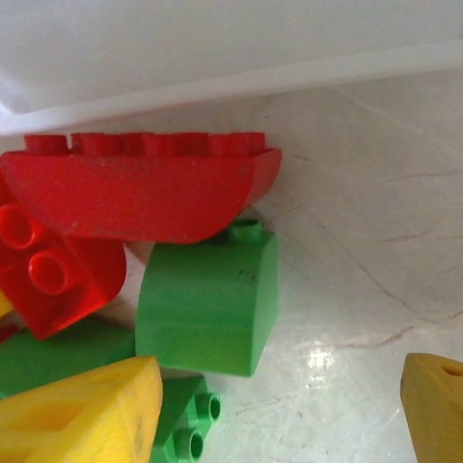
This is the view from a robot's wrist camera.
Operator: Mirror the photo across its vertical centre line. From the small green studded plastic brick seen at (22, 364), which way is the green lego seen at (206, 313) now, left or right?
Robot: left
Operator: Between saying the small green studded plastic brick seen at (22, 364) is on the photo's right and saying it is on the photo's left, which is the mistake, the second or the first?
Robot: the first
